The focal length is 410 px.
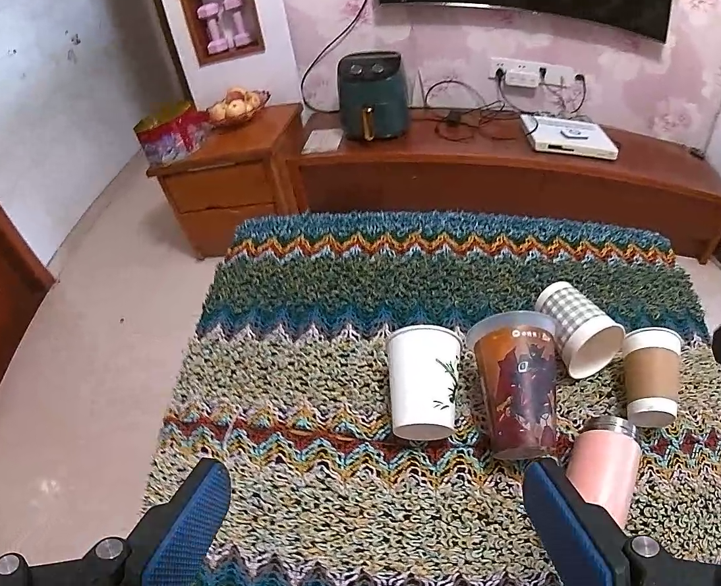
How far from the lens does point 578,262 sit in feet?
1.551

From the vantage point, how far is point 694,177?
44.71 inches

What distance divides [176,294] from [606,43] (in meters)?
1.944

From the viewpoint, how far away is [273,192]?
4.329 ft

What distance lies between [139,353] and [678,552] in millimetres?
1558

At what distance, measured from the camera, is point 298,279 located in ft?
1.648

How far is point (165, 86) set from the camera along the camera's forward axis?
2507mm

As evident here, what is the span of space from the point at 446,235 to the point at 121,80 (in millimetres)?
2644

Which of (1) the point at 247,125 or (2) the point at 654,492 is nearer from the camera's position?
(2) the point at 654,492

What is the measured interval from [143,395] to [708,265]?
7.586 ft

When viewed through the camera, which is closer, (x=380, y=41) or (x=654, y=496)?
(x=654, y=496)

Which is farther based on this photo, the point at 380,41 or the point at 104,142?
the point at 104,142

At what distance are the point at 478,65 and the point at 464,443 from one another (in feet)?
4.817

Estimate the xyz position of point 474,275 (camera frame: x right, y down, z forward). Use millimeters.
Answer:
(136, -23, 474)

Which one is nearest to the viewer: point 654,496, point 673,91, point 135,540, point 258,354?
point 135,540

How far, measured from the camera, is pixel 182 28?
1.195 metres

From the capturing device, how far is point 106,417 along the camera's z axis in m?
1.160

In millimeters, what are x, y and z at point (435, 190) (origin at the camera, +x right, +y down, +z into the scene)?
(251, -356, 1344)

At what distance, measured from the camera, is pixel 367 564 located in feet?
0.919

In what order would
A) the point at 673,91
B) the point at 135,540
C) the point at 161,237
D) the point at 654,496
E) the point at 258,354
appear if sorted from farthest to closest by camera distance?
the point at 161,237
the point at 673,91
the point at 258,354
the point at 654,496
the point at 135,540

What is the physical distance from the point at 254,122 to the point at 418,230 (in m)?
1.061

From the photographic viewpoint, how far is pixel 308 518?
0.311m

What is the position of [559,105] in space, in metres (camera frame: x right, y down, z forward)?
(0.777, -0.783, 1.370)
